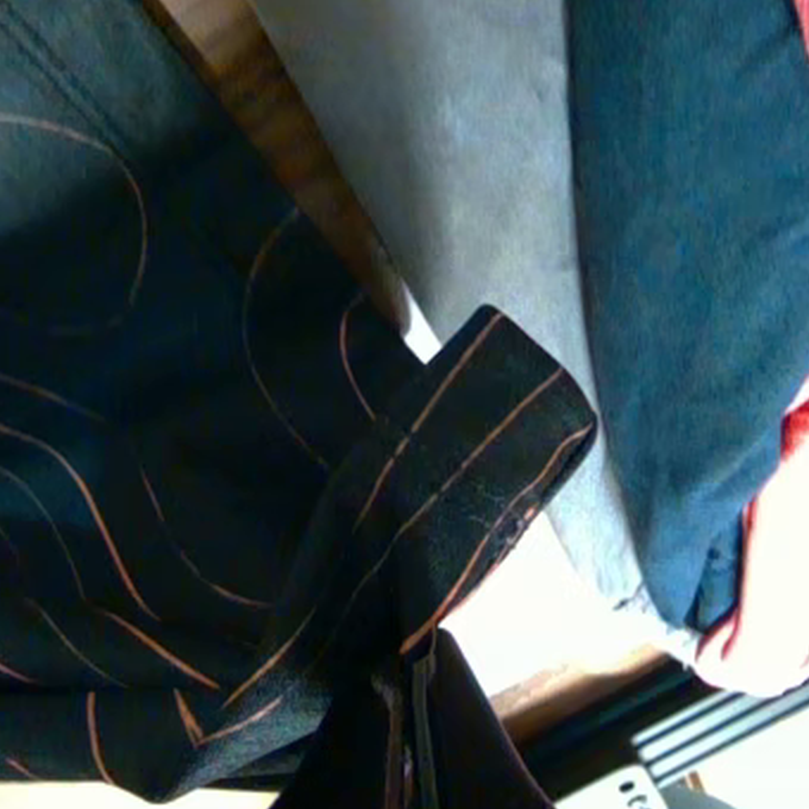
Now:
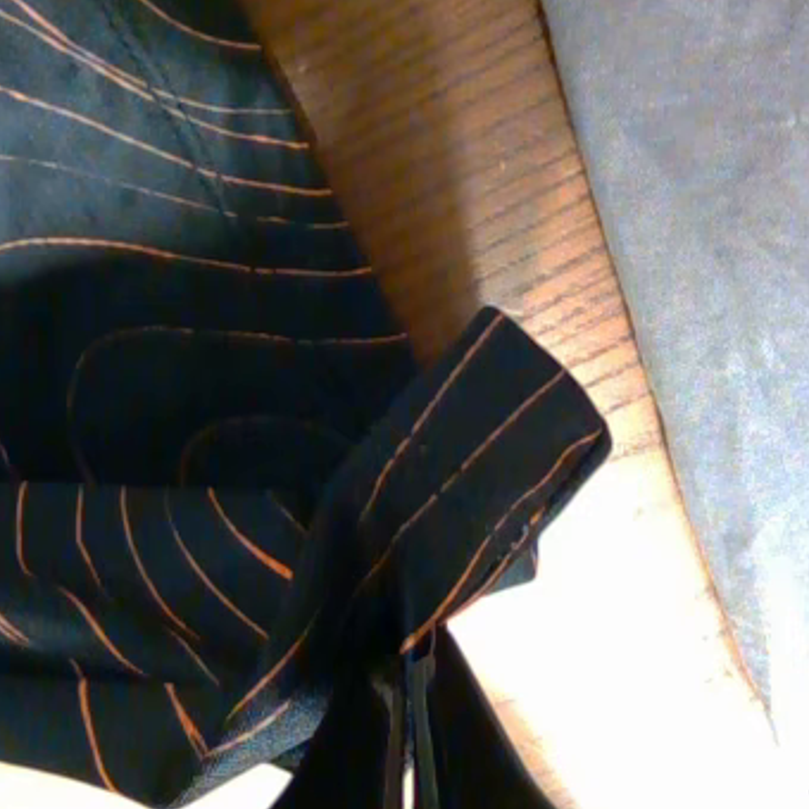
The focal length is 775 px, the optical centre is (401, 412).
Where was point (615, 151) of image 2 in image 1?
out of view
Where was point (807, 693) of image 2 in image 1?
[592, 519]
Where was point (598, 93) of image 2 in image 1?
out of view
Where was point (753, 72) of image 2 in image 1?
out of view
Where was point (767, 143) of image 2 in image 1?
out of view
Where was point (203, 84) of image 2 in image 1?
out of view
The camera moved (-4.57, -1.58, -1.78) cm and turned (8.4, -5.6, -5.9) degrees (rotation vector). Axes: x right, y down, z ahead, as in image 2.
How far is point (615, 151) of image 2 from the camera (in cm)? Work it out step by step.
Same point in image 1: out of view, so can't triangulate
Estimated depth ≈ 13.7 cm
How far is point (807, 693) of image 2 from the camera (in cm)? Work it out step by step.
Same point in image 1: (592, 519)
Lens distortion: small
With the camera's turn undone = (592, 519) rotated by (-8.4, 5.6, 5.9) degrees = (664, 668)
Parallax in x = 664 - 807 = -143 px
Pixels from centre = 664 - 401 = 263 px
Depth = (focal length × move right - pixels from centre × move ahead) / parallax = (775 × (-4.57) - 263 × (-1.78)) / (-143) = (-3541.75 - (-468.14)) / (-143) = -3073.61 / (-143) = 21.5 cm
